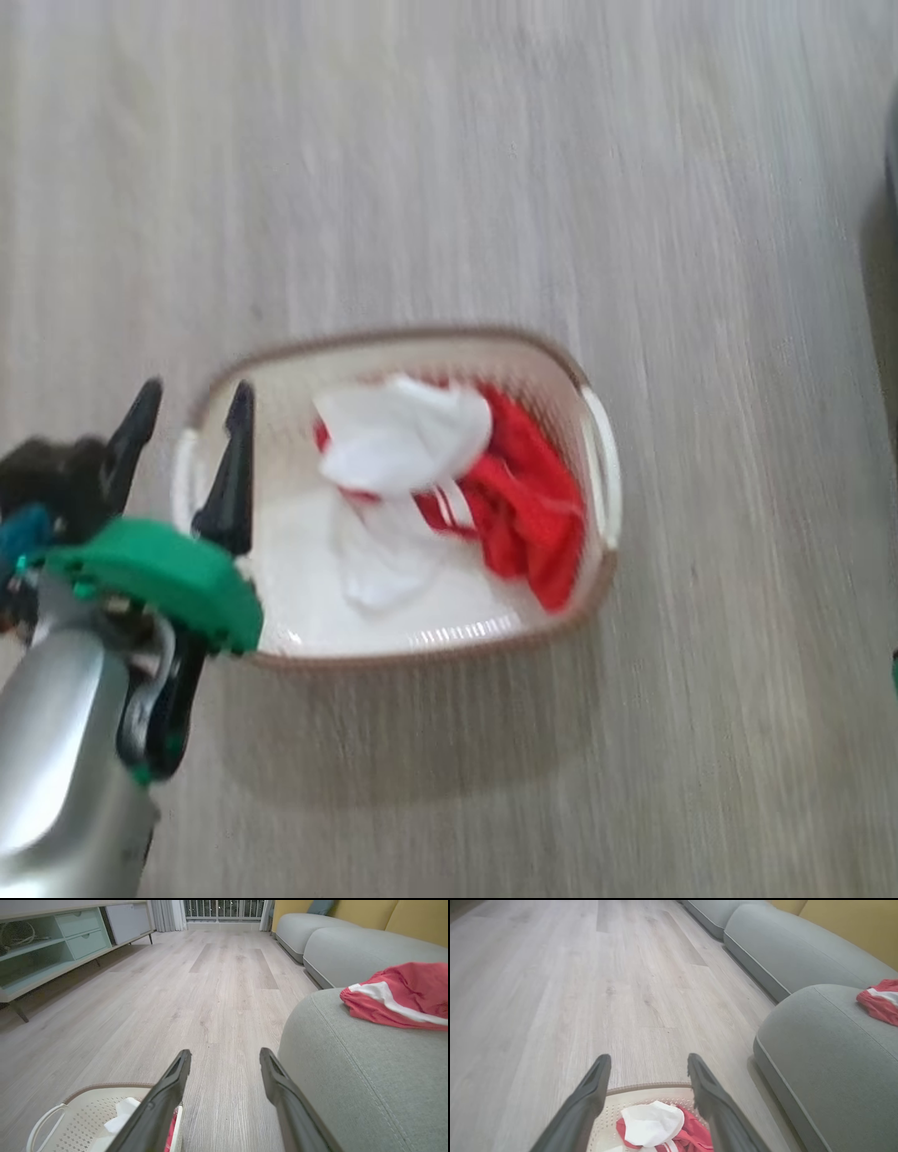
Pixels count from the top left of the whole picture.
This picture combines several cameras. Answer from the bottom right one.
Would you mind estimating how wide the clothing at 664,1140 is?
(A) 2.7 centimeters (B) 1.5 centimeters (C) 4.8 centimeters (D) 8.5 centimeters
Answer: (D)
So how far away from us is the basket at 644,1088 in this picture?
(A) 22.7 centimeters (B) 41.5 centimeters (C) 12.4 centimeters (D) 75.8 centimeters
Answer: (B)
How far does the clothing at 664,1140 lie from the point of view of this shot?
(A) 27.3 centimeters (B) 60.0 centimeters (C) 40.5 centimeters
Answer: (C)
Give me a length estimate for the clothing at 664,1140.
(A) 12.7 centimeters (B) 6.8 centimeters
Answer: (A)
